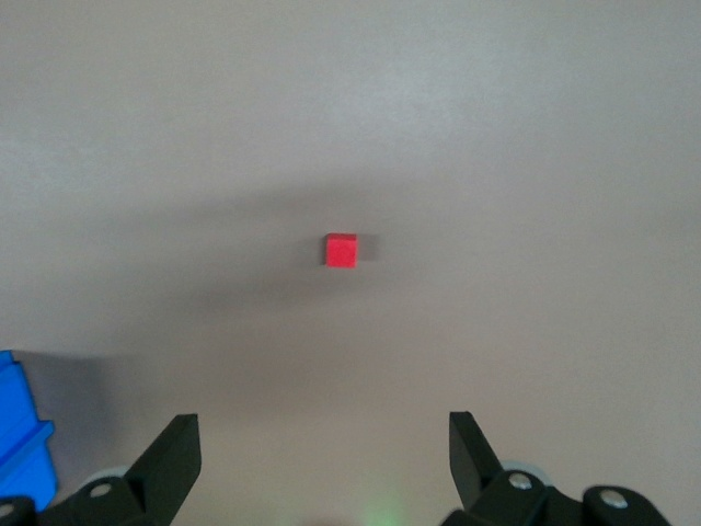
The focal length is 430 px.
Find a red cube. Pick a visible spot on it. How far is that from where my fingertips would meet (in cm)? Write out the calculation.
Where the fingertips would meet: at (325, 419), depth ≈ 16.4 cm
Red cube: at (342, 246), depth ≈ 51.1 cm
Ahead = object depth − fingertip depth = 51.1 − 16.4 = 34.7 cm
Right of the fingertips ≈ -0.2 cm
Down from the fingertips ≈ -8.2 cm
Distance = √(ahead² + right² + down²) = √(34.7² + (-0.2)² + (-8.2)²) = 35.7 cm
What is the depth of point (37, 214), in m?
0.529
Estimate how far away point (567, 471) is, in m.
0.638
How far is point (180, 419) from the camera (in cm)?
15.0
